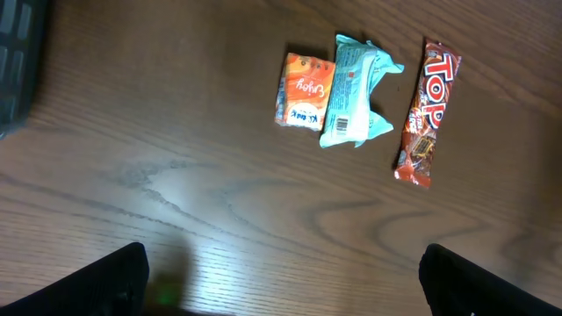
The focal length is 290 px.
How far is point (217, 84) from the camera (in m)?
0.311
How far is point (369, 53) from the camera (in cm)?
30.2
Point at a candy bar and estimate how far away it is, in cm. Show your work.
Pixel: (425, 111)
Endpoints: (411, 182), (443, 46)
Size in the image = √((443 − 411)² + (182 − 46)²) = 140 px
Real size ≈ 17.6 cm
Depth = focal length × real size / size in the image = 290 × 17.6 / 140 = 36.5 cm
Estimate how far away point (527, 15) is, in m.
0.382
